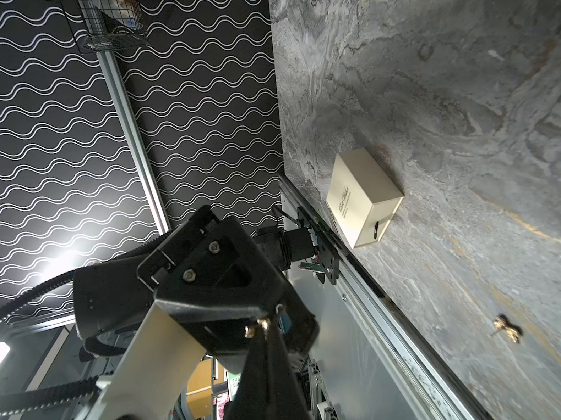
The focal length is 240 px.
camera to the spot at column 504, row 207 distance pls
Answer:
In this image, the depth of the spot at column 504, row 207 is roughly 15.8 centimetres.
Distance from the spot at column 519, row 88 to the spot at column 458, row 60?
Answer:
Straight-line distance, the spot at column 458, row 60 to the spot at column 519, row 88: 4.4 centimetres.
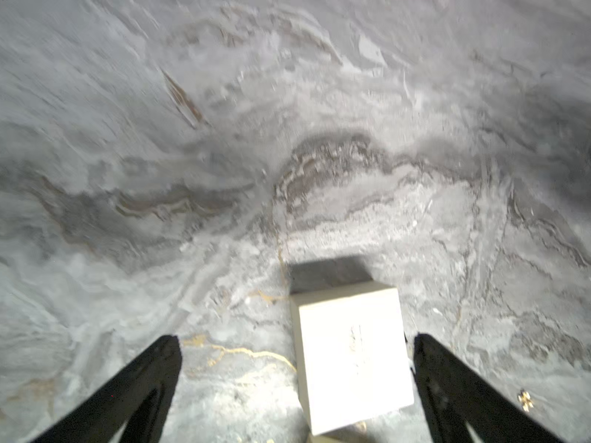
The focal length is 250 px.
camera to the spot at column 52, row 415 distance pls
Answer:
In this image, the depth of the spot at column 52, row 415 is roughly 17.3 centimetres.
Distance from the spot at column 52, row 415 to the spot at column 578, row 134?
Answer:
Straight-line distance, the spot at column 578, row 134 to the spot at column 52, row 415: 57.4 centimetres.
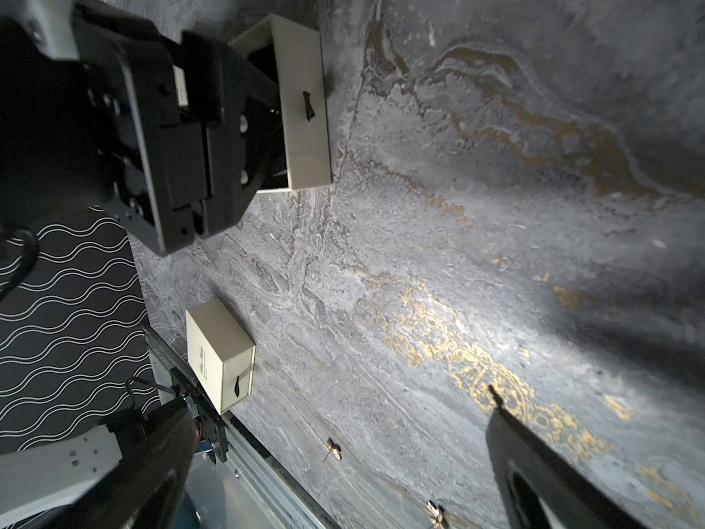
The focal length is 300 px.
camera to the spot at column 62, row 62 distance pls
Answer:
In this image, the depth of the spot at column 62, row 62 is roughly 10.1 centimetres.
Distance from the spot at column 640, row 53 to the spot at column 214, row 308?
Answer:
Straight-line distance, the spot at column 214, row 308 to the spot at column 640, row 53: 34.5 centimetres.
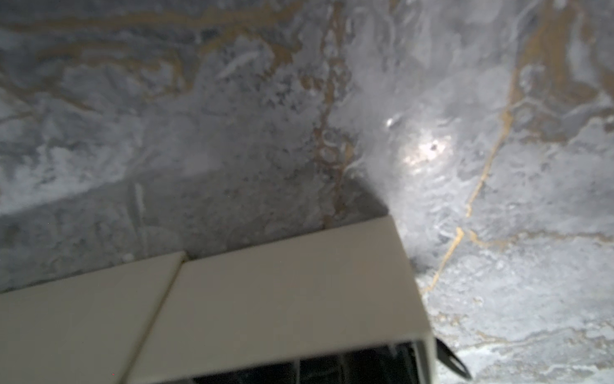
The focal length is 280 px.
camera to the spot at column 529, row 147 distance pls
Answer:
In this image, the depth of the spot at column 529, row 147 is roughly 6.4 centimetres.
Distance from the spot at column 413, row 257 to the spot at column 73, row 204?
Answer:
Straight-line distance, the spot at column 73, row 204 to the spot at column 413, row 257: 10.0 centimetres.
